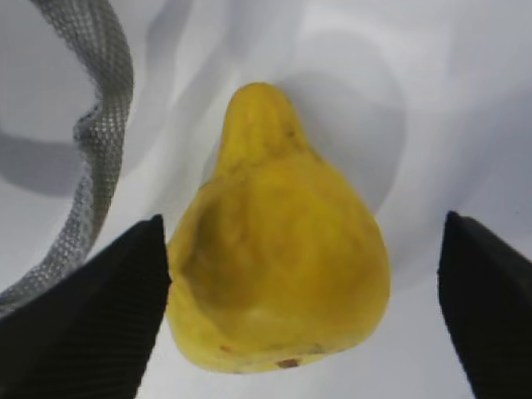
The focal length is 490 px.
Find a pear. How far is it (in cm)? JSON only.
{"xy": [280, 271], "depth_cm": 12.5}
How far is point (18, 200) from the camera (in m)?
0.180
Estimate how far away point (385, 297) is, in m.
0.146
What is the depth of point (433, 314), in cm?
20.3
